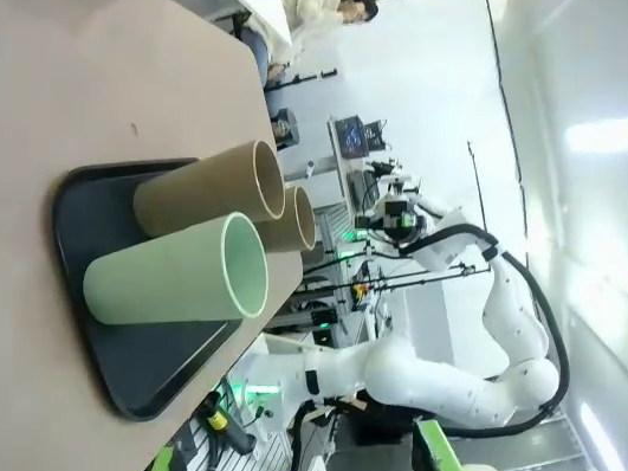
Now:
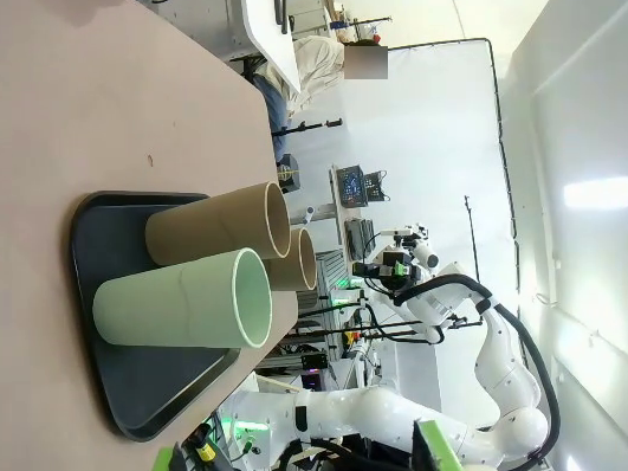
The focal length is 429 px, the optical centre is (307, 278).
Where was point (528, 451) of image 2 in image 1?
[539, 403]
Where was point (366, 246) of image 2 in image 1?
[369, 197]
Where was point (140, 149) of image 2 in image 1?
[121, 118]
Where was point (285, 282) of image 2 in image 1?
[284, 242]
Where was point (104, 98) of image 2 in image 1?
[79, 70]
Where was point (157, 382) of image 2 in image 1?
[158, 358]
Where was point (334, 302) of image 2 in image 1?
[340, 255]
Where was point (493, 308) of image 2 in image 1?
[500, 255]
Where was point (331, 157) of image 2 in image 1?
[329, 109]
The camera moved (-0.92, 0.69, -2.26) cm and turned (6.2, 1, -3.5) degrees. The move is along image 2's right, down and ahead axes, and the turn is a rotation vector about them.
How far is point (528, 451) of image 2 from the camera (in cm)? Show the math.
Match in image 1: (539, 403)
Lens distortion: too large to triangulate
Depth ≈ 76.9 cm
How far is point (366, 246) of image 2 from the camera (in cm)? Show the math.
Match in image 1: (369, 197)
Lens distortion: small
Without the rotation = (369, 197) rotated by (-6.2, -1, 3.5) degrees = (364, 248)
Disparity in x = 364 - 366 = -2 px, too small to triangulate
Depth ≈ 264.3 cm
